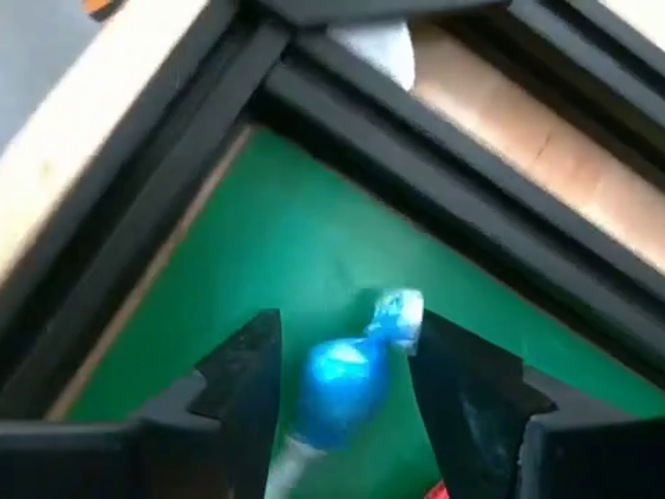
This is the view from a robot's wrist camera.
Would the blue lollipop at (341, 374) have a bigger row number than the black frame rails at (412, 132) in an image array where row 0 is the top?

yes

Rotate this image 180 degrees: would the black frame rails at (412, 132) then appear higher than the blue lollipop at (341, 374)?

no

